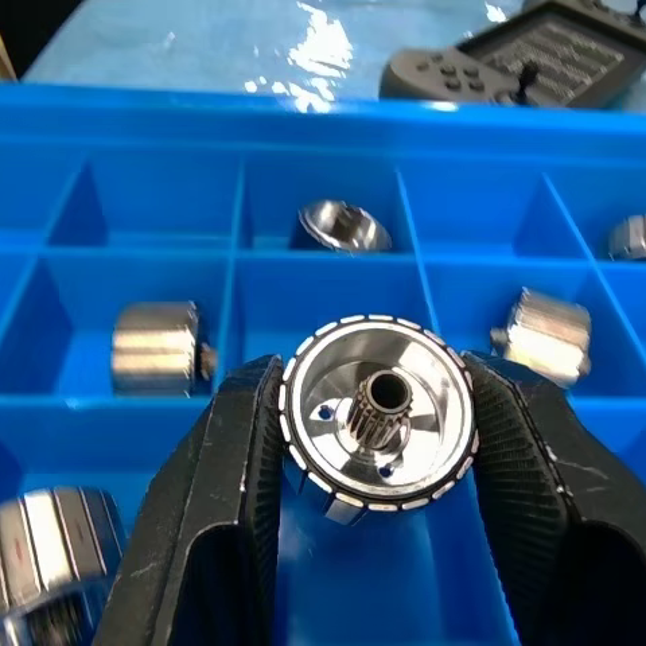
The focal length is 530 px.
the ridged silver roller at pixel (376, 397) breadth	3.2 cm
lens-to-ridged silver roller at pixel (376, 397) distance	8.9 cm
